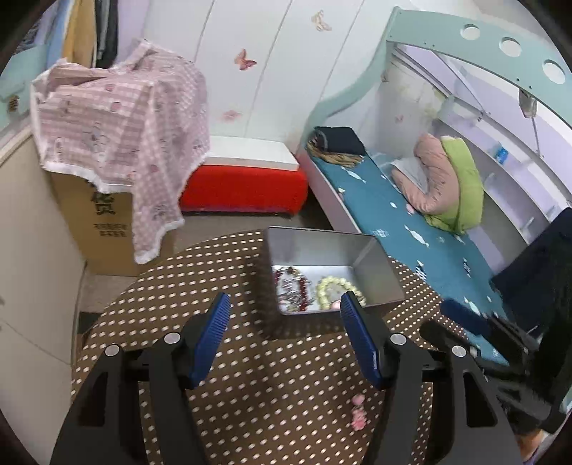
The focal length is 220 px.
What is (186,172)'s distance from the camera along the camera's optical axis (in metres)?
0.897

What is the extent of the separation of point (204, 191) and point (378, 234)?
898 mm

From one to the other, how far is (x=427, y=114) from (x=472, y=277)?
140.4 cm

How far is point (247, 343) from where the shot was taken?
0.201 m

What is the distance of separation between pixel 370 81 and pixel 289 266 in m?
1.510

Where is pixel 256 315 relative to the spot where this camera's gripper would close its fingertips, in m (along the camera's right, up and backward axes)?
(-0.033, -0.045, -0.094)

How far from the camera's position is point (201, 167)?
3.334 feet

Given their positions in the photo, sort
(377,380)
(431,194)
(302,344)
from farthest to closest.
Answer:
(431,194) > (302,344) > (377,380)

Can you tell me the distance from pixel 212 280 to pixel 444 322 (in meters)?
0.369

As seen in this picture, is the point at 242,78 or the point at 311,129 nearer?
the point at 242,78

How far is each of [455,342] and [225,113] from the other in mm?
1416

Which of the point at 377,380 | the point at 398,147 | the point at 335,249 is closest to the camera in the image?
the point at 377,380

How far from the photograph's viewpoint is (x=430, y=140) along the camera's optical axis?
1.171m

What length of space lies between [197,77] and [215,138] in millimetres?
467

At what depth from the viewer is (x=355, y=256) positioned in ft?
0.953

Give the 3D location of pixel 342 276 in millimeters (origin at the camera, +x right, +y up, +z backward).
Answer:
(75, -50, -293)

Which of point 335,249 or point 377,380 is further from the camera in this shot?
point 335,249

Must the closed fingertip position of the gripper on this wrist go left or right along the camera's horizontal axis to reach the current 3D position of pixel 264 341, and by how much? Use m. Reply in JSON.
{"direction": "left", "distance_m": 0.023}

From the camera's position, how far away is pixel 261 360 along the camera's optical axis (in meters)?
0.193

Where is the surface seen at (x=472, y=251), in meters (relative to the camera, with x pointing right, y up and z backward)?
(1.348, -0.087, -1.188)

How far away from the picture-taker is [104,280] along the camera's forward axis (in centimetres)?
79.0

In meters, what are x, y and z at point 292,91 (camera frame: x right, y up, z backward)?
(0.031, 0.914, -1.143)

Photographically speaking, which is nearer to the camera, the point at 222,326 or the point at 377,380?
the point at 377,380

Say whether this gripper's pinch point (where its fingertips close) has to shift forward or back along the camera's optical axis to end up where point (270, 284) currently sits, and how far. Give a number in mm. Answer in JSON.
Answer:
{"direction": "forward", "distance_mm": 55}

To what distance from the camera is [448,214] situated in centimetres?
113.0

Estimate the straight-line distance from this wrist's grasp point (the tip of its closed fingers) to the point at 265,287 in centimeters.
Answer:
7.5

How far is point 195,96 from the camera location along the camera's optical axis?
2.538ft
